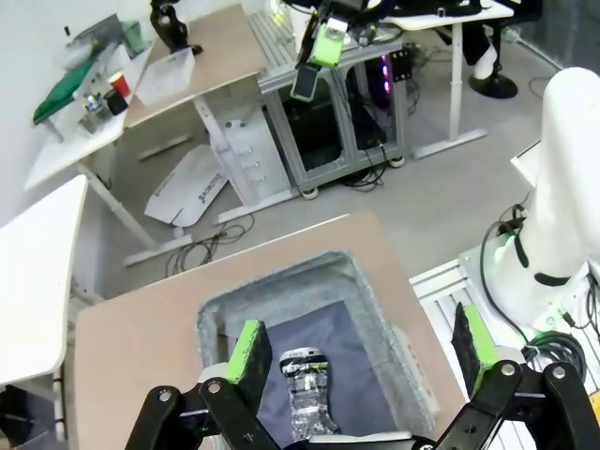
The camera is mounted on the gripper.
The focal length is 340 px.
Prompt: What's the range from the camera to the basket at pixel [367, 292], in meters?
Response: Maybe 0.38 m.

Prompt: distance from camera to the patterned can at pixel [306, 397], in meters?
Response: 0.35 m.

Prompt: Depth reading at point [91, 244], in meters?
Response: I'd estimate 1.94 m.

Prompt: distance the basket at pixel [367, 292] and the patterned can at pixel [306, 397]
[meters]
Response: About 0.14 m apart.

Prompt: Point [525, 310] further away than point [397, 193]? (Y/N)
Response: N.

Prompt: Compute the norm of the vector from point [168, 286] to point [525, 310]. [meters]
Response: ~0.60 m

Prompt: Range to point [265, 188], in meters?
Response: Point [265, 188] sits about 1.76 m away.

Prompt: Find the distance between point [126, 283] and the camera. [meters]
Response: 1.75 m.

